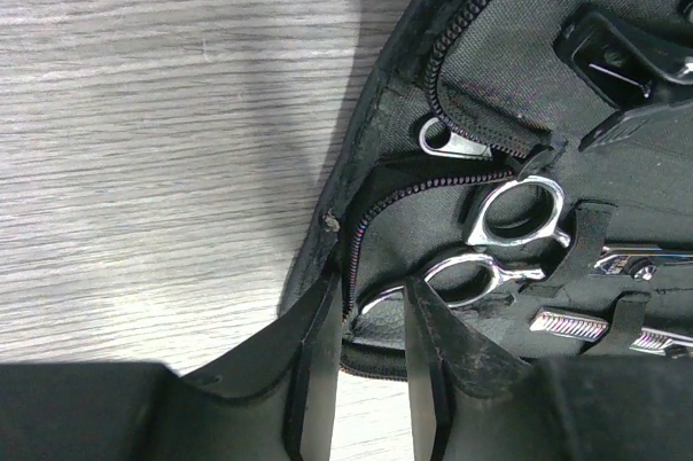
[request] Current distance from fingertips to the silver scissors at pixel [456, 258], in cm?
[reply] approx. 2.7 cm
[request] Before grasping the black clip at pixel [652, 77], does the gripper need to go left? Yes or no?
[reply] no
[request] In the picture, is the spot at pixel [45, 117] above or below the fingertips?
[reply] above
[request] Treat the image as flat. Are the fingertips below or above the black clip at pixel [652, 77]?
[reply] below
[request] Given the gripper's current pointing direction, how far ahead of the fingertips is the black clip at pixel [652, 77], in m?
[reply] approx. 0.022 m
